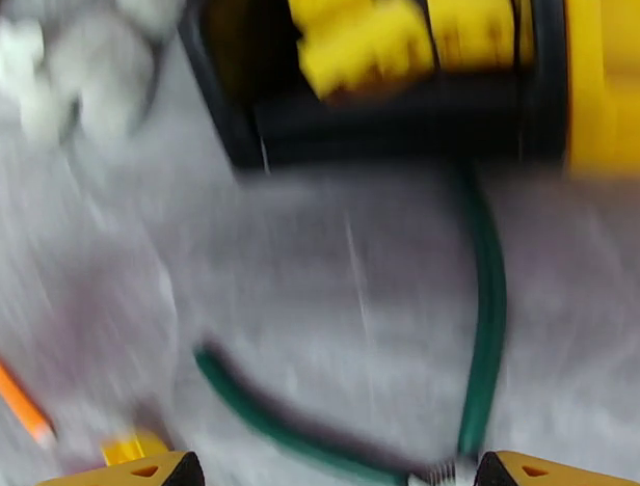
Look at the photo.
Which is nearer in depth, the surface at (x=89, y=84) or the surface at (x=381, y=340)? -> Pretty sure it's the surface at (x=381, y=340).
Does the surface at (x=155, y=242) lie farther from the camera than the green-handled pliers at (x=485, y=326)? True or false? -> True.
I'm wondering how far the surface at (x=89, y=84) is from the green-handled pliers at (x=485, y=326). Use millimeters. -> Somewhere around 223 millimetres.
